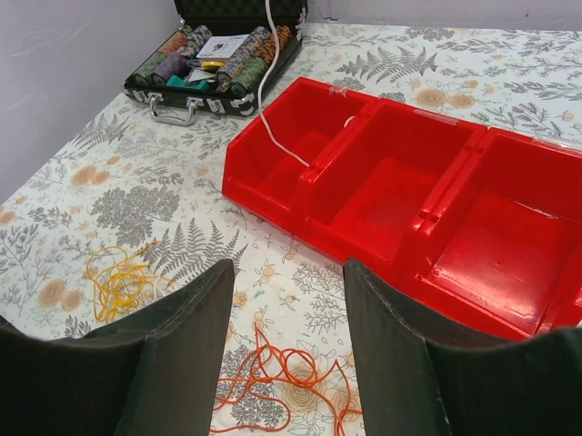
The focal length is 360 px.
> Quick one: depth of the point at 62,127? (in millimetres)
705 mm
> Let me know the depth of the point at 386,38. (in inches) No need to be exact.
24 in
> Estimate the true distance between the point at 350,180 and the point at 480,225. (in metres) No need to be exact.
0.14 m
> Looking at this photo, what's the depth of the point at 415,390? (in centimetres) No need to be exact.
6 cm
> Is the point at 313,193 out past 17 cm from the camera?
Yes
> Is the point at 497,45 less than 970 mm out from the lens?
Yes
